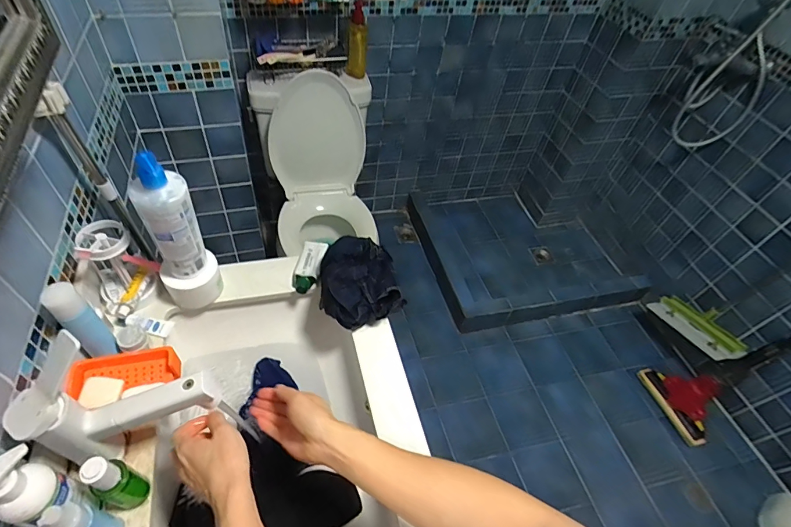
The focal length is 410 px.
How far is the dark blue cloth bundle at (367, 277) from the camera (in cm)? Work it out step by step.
Edges: (354, 236), (354, 330)
True size ≈ 15.9 cm
Size in the image = 330 - 236 = 94 px
Distance = focal length * true size / size in the image = 410 * 15.9 / 94 = 69.4 cm
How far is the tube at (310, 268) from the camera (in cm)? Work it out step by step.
Edges: (317, 242), (299, 293)
True size ≈ 10.0 cm
Size in the image = sqrt((317 - 299)^2 + (293 - 242)^2) = 54 px
Distance = focal length * true size / size in the image = 410 * 10.0 / 54 = 75.9 cm
